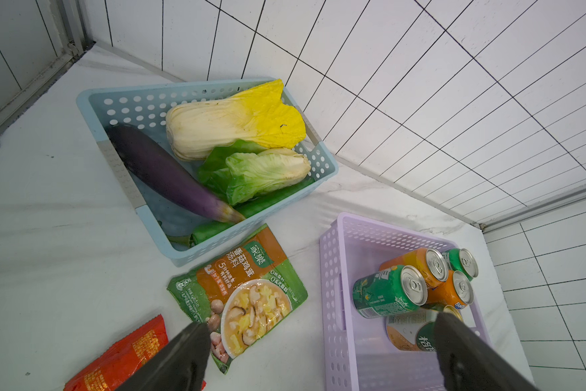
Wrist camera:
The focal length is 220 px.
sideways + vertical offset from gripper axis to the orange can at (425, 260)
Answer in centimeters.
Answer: Right 19.7 centimeters, down 16.6 centimeters
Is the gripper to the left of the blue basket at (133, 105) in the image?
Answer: No
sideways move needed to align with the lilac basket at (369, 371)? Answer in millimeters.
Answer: Right 100 millimeters
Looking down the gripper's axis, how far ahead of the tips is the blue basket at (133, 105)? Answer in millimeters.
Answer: 246 millimeters
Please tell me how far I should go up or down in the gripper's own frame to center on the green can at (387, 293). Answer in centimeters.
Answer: Down 17.7 centimeters
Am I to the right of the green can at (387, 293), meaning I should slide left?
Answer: No
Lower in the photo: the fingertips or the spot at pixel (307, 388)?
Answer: The spot at pixel (307, 388)
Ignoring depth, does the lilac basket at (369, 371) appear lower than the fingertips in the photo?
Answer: Yes
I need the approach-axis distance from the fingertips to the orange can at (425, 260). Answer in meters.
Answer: 0.236 meters
